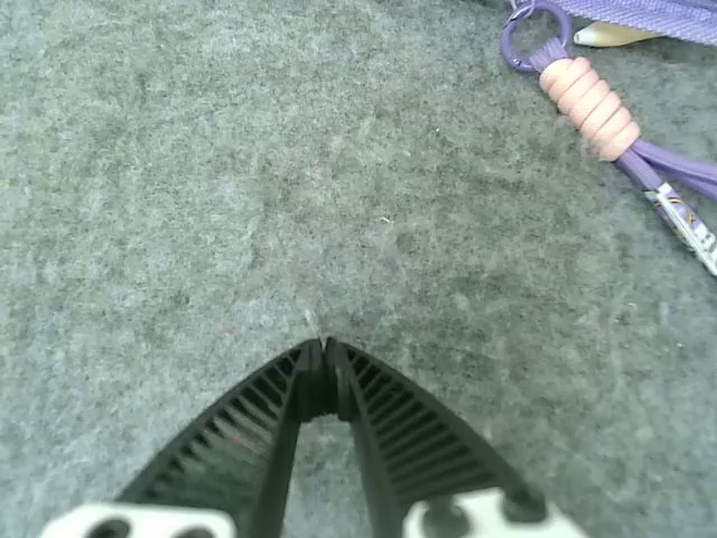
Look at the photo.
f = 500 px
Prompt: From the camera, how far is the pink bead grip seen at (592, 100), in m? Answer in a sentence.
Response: From where the picture was taken, the pink bead grip seen at (592, 100) is about 0.172 m away.

